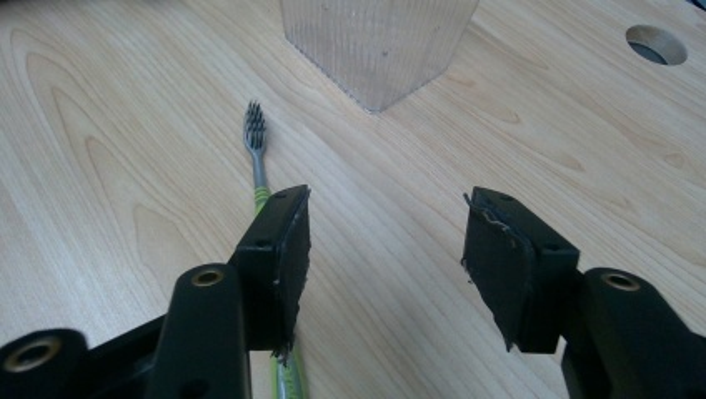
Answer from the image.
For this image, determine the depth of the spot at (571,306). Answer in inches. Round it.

3 in

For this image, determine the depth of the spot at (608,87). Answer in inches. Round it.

11 in

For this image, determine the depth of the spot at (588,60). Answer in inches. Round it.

11 in

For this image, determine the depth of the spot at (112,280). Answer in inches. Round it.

7 in

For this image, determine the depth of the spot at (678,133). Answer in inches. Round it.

10 in

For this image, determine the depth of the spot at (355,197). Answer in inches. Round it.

8 in

